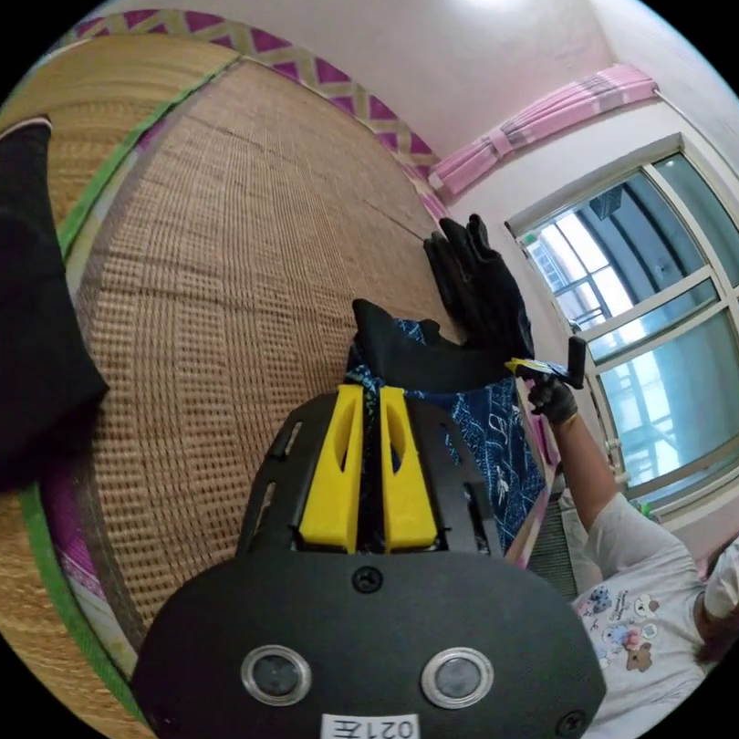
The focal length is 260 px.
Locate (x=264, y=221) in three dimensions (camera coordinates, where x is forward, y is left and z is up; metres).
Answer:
(0.279, 0.133, 0.188)

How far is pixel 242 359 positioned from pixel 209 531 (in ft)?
0.439

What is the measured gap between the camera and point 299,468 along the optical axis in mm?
77

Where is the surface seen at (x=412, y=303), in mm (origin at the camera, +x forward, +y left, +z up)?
(457, -79, 121)

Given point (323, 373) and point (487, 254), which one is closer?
point (323, 373)

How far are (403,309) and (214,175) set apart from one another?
0.352m

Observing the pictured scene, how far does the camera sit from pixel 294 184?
0.364 meters

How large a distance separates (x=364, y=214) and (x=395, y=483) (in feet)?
1.823

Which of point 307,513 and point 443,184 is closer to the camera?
point 307,513

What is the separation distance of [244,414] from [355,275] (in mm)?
262

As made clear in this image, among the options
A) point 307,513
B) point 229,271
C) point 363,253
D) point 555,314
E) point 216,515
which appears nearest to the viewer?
point 307,513

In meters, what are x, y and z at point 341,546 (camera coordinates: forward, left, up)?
(0.058, 0.008, -0.047)

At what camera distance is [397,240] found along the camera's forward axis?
21.67 inches

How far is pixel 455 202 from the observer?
1.744 meters

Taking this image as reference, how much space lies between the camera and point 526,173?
137.0 centimetres

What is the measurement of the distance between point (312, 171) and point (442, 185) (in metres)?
1.742

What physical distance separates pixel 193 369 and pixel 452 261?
57.9 cm

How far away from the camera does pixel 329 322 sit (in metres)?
0.288

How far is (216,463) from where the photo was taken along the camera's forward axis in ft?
0.508

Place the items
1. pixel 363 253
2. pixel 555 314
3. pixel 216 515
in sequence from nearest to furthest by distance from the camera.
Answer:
1. pixel 216 515
2. pixel 363 253
3. pixel 555 314

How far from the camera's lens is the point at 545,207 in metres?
1.386

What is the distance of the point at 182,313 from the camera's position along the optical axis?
17.4 centimetres

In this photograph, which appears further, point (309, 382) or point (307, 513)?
point (309, 382)
